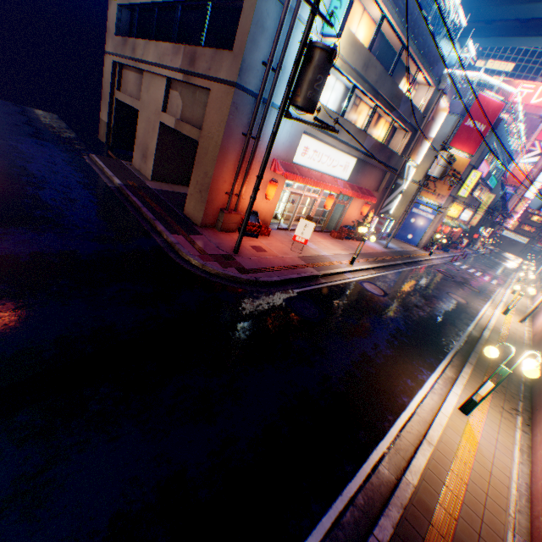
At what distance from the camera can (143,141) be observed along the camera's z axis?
1650cm

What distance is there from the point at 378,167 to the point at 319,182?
7667 millimetres

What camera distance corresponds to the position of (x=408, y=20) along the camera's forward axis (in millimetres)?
13938

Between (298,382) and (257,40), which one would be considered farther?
(257,40)

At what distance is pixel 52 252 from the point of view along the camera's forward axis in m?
7.48

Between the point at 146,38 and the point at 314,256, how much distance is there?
16358 mm

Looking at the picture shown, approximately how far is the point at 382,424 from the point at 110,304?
22.9ft

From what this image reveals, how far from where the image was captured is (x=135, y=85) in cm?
1736

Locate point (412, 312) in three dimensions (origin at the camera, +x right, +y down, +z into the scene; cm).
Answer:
(672, 199, 1284)

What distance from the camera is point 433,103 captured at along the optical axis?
63.8 feet

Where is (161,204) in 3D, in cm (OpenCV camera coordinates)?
(-534, -324, 1320)

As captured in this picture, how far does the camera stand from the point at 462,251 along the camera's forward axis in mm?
41000

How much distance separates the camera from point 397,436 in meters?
6.07

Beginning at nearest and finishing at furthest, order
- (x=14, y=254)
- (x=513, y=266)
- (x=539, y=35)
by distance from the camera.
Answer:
1. (x=14, y=254)
2. (x=539, y=35)
3. (x=513, y=266)

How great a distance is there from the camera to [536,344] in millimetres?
13141

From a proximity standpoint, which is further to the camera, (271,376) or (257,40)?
(257,40)

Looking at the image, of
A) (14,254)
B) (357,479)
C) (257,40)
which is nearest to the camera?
(357,479)

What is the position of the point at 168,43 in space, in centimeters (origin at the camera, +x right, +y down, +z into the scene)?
(-498, -1101, 1312)

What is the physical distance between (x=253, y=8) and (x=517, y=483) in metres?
15.0

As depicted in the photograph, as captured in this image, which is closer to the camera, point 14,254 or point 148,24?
point 14,254

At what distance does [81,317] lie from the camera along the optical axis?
592cm

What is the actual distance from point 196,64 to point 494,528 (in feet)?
54.5

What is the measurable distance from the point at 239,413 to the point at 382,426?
3.39 metres
